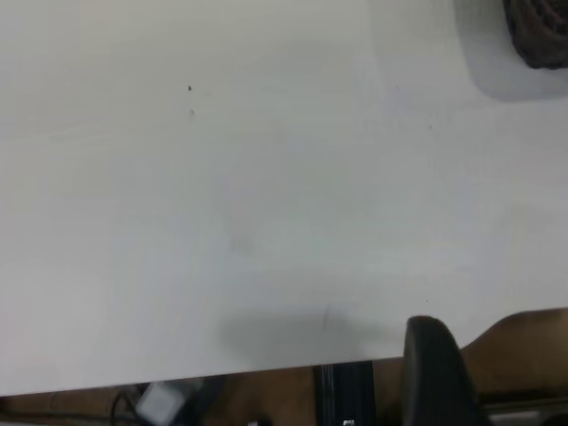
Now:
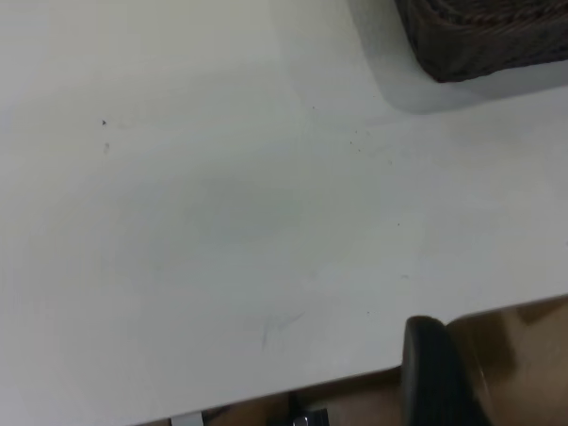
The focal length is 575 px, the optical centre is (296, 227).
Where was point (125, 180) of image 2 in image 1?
[209, 148]
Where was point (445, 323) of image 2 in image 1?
[500, 318]
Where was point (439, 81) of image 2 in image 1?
[533, 67]
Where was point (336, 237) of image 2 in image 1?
[405, 224]
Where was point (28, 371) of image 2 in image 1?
[120, 319]
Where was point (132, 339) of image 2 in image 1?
[210, 301]
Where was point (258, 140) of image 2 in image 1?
[338, 118]
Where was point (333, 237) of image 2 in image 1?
[403, 224]
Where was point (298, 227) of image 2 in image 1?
[369, 210]
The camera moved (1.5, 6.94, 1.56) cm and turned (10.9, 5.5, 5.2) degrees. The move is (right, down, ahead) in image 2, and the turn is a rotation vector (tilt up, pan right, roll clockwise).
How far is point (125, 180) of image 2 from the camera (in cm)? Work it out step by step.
Same point in image 1: (209, 148)
Lens distortion: small
Corrected for the turn = (209, 148) rotated by (-10.9, -5.5, -5.2) degrees = (150, 268)
Disparity in y = 268 − 180 = 88 px
Pixels from centre = 268 − 227 = 41 px
Depth = (focal length × move down − pixels from centre × move ahead) / disparity = (575 × 6.94 − 41 × 1.56) / 88 = (3990.5 − 63.96) / 88 = 3926.54 / 88 = 44.6 cm
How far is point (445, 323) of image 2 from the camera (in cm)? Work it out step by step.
Same point in image 1: (500, 318)
Lens distortion: small
Corrected for the turn = (500, 318) rotated by (-10.9, -5.5, -5.2) degrees = (460, 413)
Disparity in y = 413 − 323 = 90 px
Pixels from centre = 413 − 227 = 186 px
Depth = (focal length × move down − pixels from centre × move ahead) / disparity = (575 × 6.94 − 186 × 1.56) / 90 = (3990.5 − 290.16) / 90 = 3700.34 / 90 = 41.1 cm
